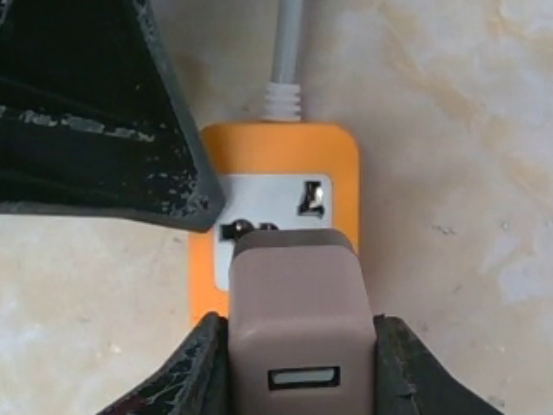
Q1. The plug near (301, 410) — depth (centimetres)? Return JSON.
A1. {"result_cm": 12.7}

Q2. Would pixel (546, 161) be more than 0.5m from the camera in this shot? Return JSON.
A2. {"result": false}

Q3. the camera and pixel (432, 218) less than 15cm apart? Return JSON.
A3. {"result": false}

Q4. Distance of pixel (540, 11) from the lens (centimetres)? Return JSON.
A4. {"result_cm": 23.7}

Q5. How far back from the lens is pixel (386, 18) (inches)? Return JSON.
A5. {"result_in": 9.5}

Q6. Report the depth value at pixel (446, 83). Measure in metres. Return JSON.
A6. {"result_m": 0.241}

